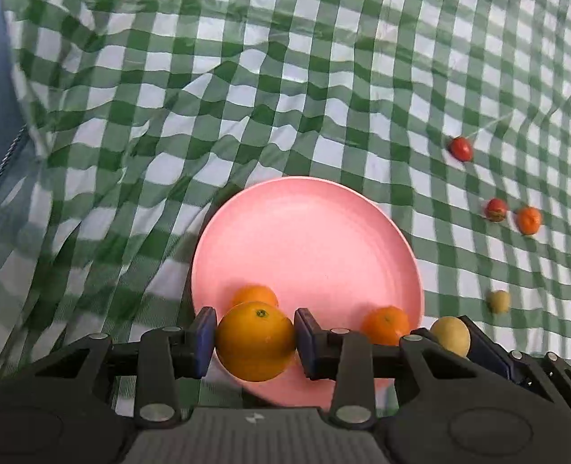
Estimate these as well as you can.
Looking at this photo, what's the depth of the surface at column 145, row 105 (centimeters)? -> 31.2 cm.
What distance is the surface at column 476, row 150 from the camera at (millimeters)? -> 426 mm.
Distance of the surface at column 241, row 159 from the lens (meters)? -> 0.320 m.
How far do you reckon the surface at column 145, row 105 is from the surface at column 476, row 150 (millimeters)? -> 446 mm.
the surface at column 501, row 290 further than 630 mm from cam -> Nope.
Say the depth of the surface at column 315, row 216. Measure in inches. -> 12.0 in.
